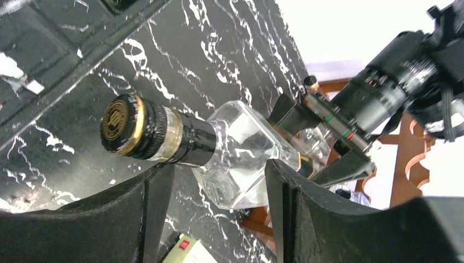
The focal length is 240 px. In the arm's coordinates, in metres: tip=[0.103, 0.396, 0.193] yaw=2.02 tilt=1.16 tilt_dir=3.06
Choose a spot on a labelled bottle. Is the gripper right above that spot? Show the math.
Labelled bottle: pixel (226, 145)
Where the gripper would land: (212, 161)
Error right in the picture ~ 0.013 m
Error up in the picture ~ 0.010 m
Picture right, in the arm's axes = (cos(yaw), sin(yaw)) = (cos(2.02), sin(2.02)) = (-0.434, 0.901)
Picture up, in the arm's axes = (-sin(yaw), cos(yaw)) = (-0.901, -0.434)
Move = error right * picture right + error up * picture up = 0.013 * (-0.434, 0.901) + 0.010 * (-0.901, -0.434) = (-0.015, 0.007) m
Goal = tip + move = (0.103, 0.396) + (-0.015, 0.007) = (0.088, 0.403) m
Length of the move = sqrt((-0.015)**2 + 0.007**2) = 0.017 m
Lined up (within 0.02 m)? 0.017 < 0.02, so yes
